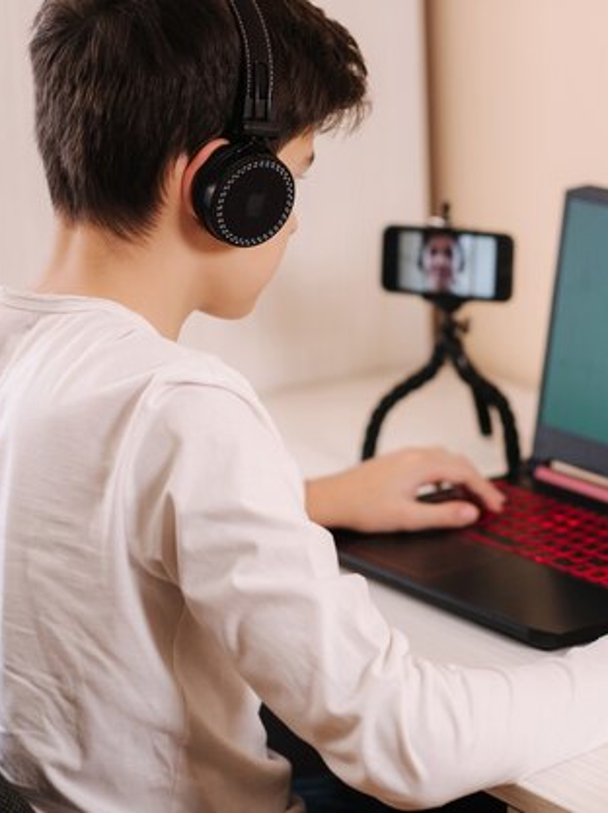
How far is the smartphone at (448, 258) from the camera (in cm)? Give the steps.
Edge pixels: (380, 259), (514, 267)
Physical span parallel to the image plane ≈ 13.9 cm
Span in pixels = √((514 - 380)² + (267 - 259)²) = 134 px
Focal length ≈ 1670 px
Distance from the camera = focal length · physical span / span in pixels = 1670 · 13.9 / 134 = 173.2 cm
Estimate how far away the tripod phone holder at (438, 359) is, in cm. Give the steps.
Edge pixels: (429, 297), (516, 477)
Physical span parallel to the image plane ≈ 21.1 cm
Span in pixels = √((516 - 429)² + (477 - 297)²) = 200 px
Distance from the camera = focal length · physical span / span in pixels = 1670 · 21.1 / 200 = 176.2 cm
